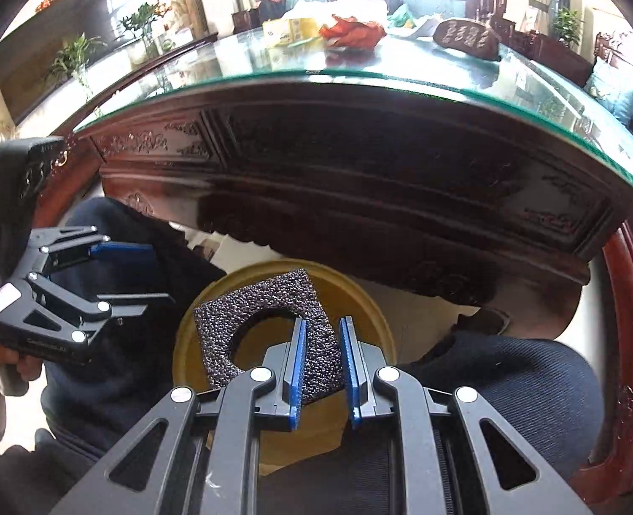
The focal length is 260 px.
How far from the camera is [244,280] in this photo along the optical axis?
0.362 metres

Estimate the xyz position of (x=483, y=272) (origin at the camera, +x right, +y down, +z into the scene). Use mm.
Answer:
(189, 16, 251)

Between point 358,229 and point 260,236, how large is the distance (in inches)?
5.91

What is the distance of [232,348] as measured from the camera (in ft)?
0.394

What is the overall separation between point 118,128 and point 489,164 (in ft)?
1.744

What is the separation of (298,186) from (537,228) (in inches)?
10.58

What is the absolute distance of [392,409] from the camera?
64 mm

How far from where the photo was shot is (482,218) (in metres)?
0.219

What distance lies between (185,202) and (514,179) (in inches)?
17.90

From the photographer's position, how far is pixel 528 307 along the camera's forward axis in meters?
0.245

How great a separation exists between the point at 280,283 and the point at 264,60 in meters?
0.232

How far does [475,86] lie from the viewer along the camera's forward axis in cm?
13.1

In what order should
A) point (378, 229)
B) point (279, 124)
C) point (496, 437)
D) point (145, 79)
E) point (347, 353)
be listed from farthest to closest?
1. point (145, 79)
2. point (378, 229)
3. point (279, 124)
4. point (347, 353)
5. point (496, 437)

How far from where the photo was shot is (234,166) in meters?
0.311

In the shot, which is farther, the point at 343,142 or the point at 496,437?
the point at 343,142

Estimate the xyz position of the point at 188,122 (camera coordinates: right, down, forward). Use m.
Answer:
(-0.161, -0.170, 0.265)

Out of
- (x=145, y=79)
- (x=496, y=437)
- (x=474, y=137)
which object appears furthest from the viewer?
(x=145, y=79)

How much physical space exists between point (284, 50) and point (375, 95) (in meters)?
0.168

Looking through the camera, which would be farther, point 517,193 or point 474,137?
point 517,193

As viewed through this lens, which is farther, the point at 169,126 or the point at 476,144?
the point at 169,126

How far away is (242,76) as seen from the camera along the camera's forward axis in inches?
7.18

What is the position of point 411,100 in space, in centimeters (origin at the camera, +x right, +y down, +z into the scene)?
(6.6, -11.0, 14.9)

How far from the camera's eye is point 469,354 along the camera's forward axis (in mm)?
118
